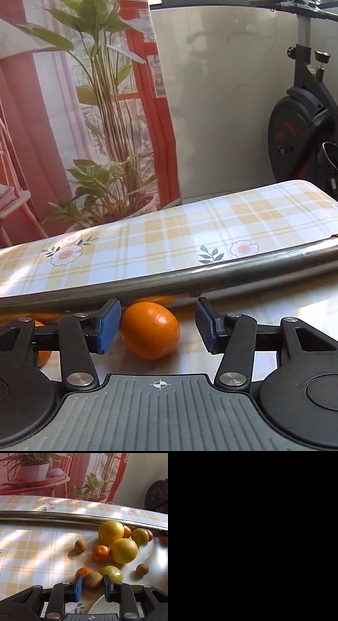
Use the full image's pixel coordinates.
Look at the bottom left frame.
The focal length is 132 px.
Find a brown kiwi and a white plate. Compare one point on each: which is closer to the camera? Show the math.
Brown kiwi: pixel (92, 582), depth ≈ 13.5 cm
White plate: pixel (105, 606), depth ≈ 19.9 cm
Compare the depths: 13.5 < 19.9
Closer to the camera: brown kiwi
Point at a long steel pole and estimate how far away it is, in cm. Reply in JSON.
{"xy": [41, 516], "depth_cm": 29.8}
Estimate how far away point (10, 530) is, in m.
0.273
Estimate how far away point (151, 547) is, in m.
0.348
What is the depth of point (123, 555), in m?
0.252
